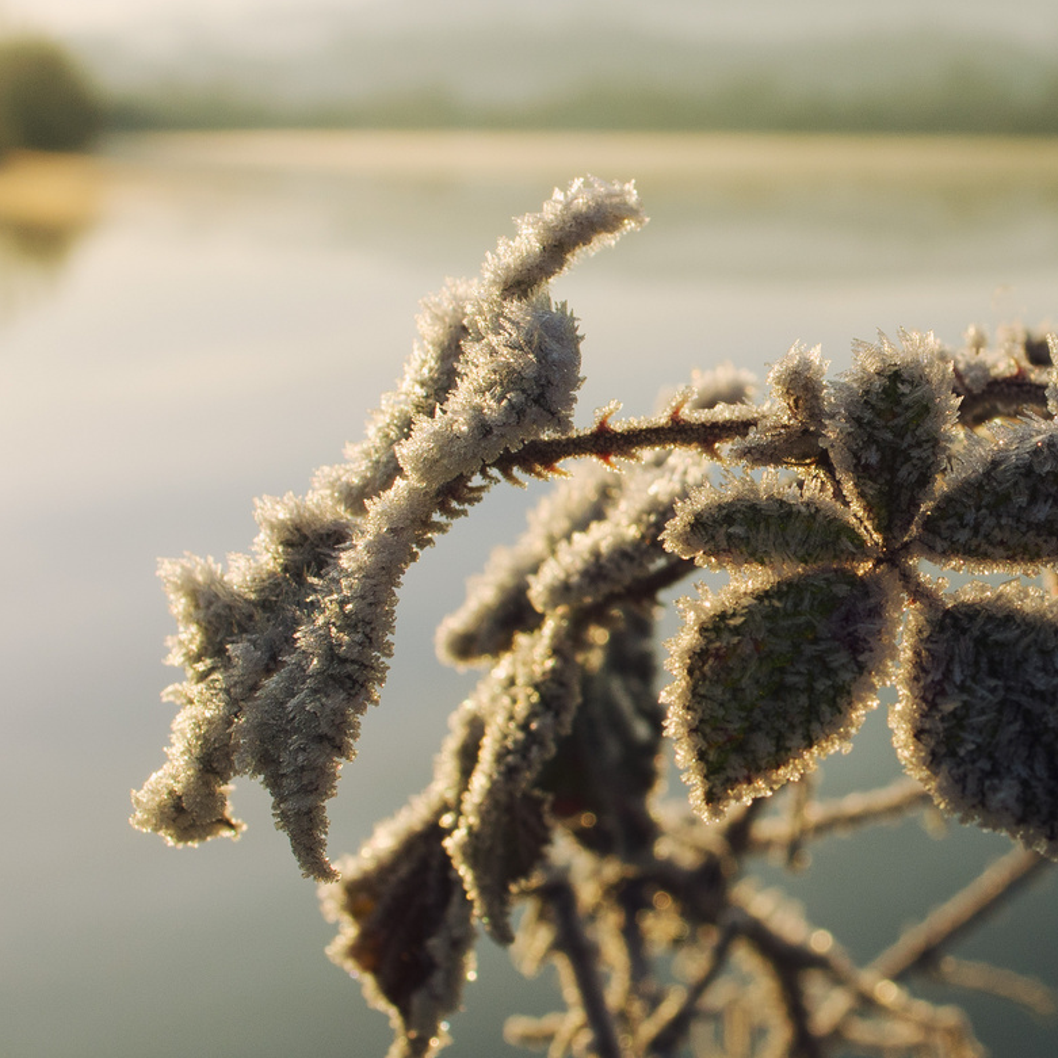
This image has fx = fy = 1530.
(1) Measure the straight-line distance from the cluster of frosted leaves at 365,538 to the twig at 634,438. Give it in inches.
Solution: 1.3 inches.
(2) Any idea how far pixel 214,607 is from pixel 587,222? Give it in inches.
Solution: 2.6 inches.
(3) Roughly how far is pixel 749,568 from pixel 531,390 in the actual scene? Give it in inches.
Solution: 1.2 inches.
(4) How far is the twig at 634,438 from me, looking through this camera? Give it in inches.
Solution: 6.9 inches.
